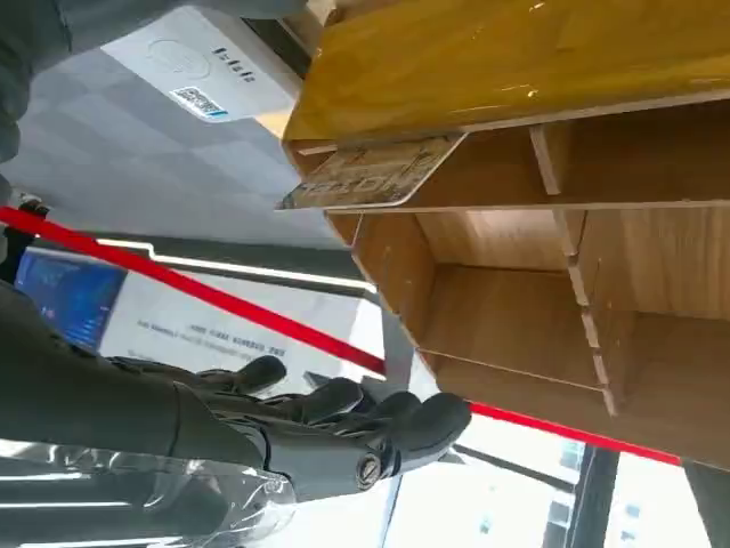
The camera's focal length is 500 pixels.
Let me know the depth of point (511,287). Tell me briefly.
The range from the camera to point (511,287) is 25.8 cm.

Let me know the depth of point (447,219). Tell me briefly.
The range from the camera to point (447,219) is 25.7 cm.

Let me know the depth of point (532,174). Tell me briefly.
The range from the camera to point (532,174) is 16.4 cm.

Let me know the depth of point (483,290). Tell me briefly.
The range from the camera to point (483,290) is 26.7 cm.

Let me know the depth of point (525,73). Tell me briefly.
The range from the camera to point (525,73) is 13.9 cm.

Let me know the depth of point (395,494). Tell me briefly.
The range from the camera to point (395,494) is 392.5 cm.

